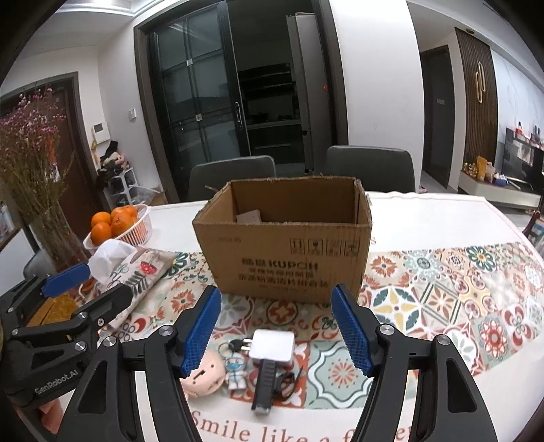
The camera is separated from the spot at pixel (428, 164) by 103.3 inches.
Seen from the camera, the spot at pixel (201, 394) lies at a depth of 7.2 inches.
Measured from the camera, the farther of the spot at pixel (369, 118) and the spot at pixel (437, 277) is the spot at pixel (369, 118).
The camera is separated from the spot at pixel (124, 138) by 55.4 inches.
